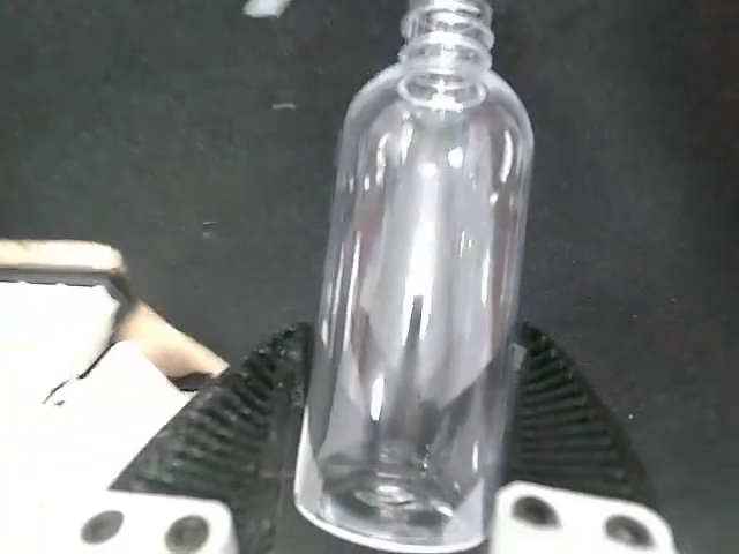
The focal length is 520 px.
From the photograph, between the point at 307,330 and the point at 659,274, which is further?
the point at 659,274

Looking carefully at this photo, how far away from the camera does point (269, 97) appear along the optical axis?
14.6cm

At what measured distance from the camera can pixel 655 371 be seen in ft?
0.592

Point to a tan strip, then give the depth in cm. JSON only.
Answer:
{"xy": [161, 341], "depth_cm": 21.1}

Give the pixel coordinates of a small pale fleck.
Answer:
[266, 6]

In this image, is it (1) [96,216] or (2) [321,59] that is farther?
(1) [96,216]

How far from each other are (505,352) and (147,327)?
0.484 ft

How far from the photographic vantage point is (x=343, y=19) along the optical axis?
0.133m

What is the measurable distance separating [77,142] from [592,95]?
0.148 m

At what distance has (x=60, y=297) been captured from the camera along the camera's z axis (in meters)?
0.185

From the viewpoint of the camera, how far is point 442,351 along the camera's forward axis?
0.112 m

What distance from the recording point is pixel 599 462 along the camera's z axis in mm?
87

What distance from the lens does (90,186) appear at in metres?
0.167

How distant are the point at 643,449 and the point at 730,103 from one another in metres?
0.128

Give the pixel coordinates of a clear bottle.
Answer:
(422,208)

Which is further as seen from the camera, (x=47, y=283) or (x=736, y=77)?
(x=47, y=283)

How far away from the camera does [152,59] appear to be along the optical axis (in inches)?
5.67

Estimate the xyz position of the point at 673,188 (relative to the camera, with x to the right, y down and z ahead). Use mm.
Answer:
(87, -23, 148)

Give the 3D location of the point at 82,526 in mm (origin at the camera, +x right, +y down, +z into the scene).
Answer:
(-39, 36, 73)
